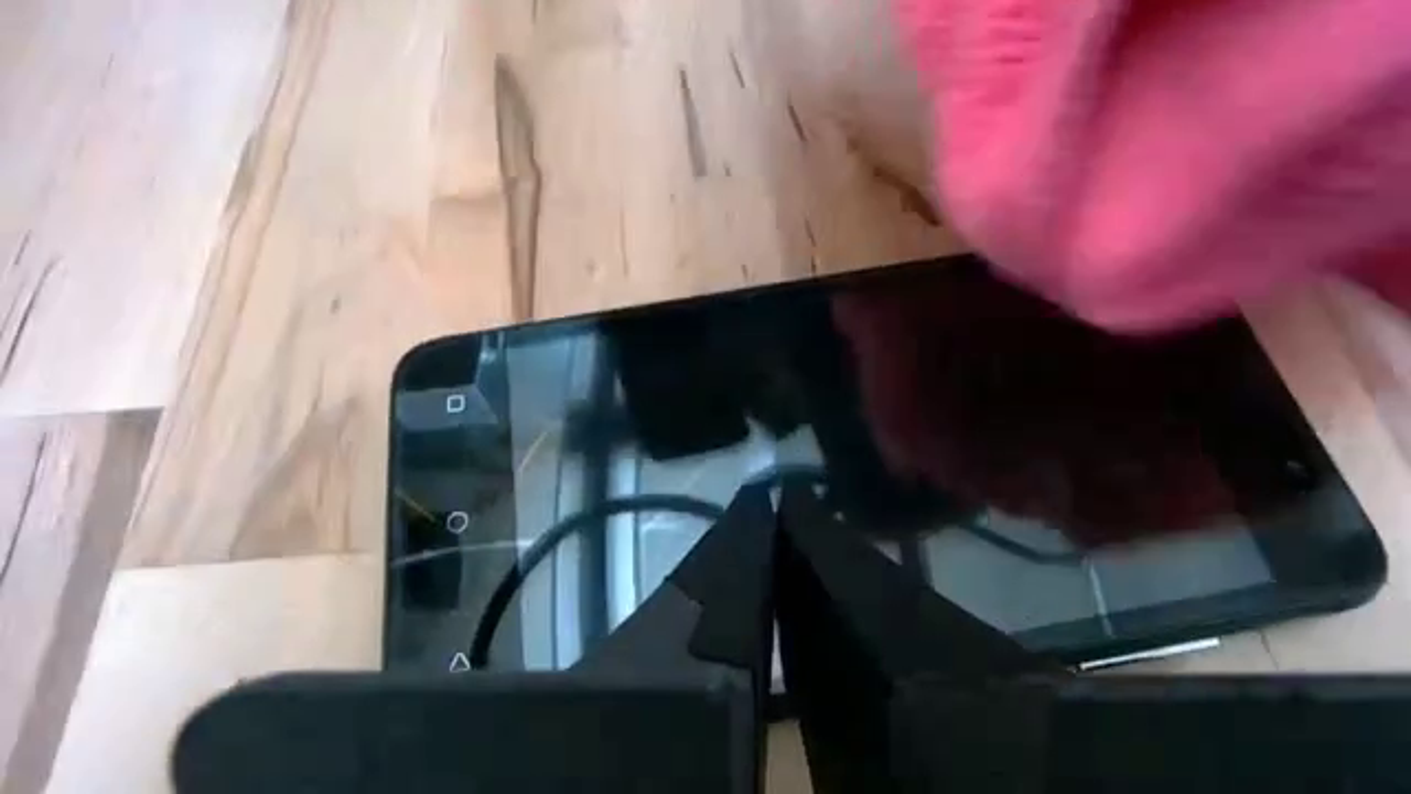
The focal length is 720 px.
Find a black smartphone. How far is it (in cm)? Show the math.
Pixel: (1085, 475)
Edges: (388, 469), (1327, 456)
Apparent size = √((1327 − 388)² + (469 − 456)²) = 939 px
True size ≈ 13.5 cm
Distance from the camera = focal length × true size / apparent size = 720 × 13.5 / 939 = 10.4 cm
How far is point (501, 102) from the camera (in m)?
0.136
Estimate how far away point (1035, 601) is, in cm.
9.3
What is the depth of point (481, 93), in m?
0.138
